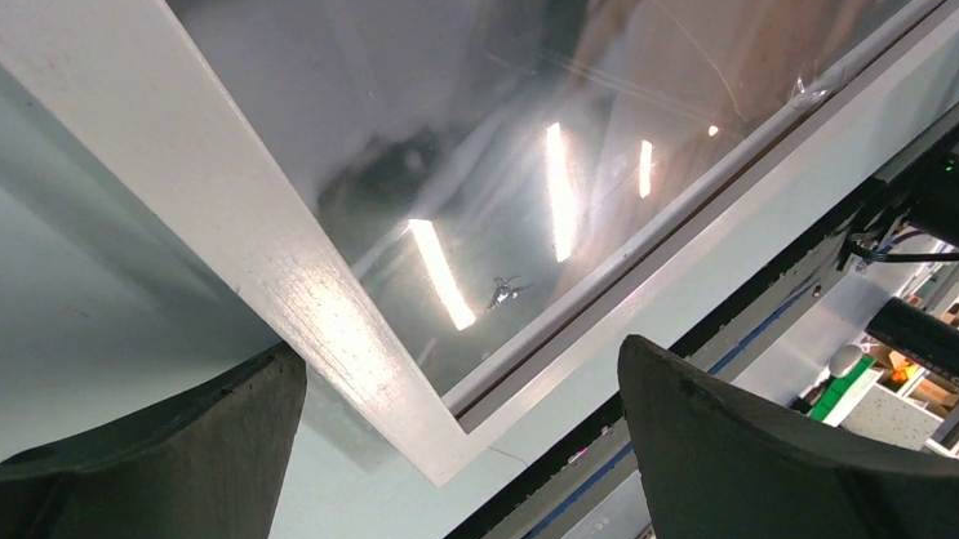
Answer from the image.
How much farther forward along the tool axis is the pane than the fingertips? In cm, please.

About 4.0 cm.

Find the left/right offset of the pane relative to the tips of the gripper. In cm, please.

It's 0.9 cm right.

